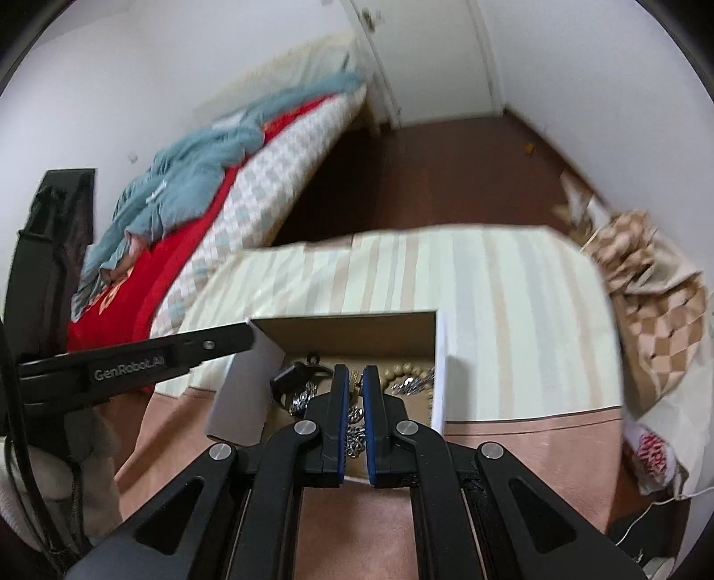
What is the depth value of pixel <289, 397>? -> 256 millimetres
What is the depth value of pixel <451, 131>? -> 1532 millimetres
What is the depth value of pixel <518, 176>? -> 1036 millimetres
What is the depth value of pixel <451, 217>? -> 1016 millimetres
